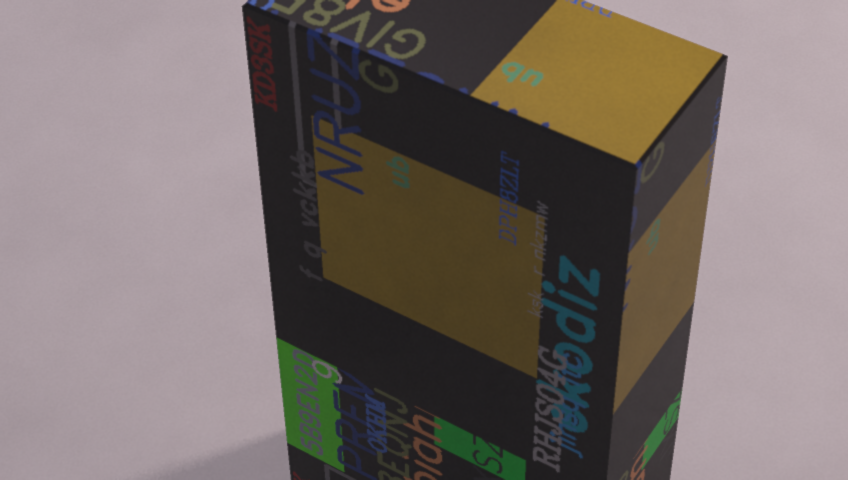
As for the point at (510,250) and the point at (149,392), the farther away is the point at (149,392).
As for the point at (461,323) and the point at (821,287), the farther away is the point at (821,287).
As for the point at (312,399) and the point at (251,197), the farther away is the point at (251,197).
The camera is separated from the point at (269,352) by 54.5 cm.
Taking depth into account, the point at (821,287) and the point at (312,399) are 17.0 cm apart.
